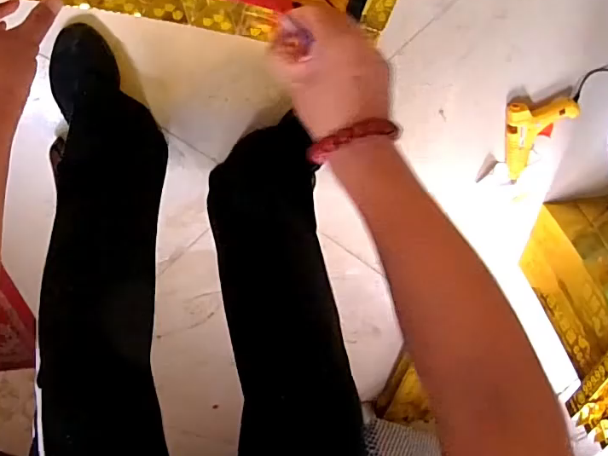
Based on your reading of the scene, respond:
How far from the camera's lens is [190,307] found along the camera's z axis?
1.074m

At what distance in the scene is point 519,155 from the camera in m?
0.995

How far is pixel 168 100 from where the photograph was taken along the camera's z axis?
0.767m

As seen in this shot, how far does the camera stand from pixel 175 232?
0.957 metres

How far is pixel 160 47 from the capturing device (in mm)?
725

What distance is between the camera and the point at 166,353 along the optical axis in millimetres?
1188

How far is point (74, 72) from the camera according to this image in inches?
25.04

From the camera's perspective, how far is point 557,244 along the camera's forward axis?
1095 millimetres
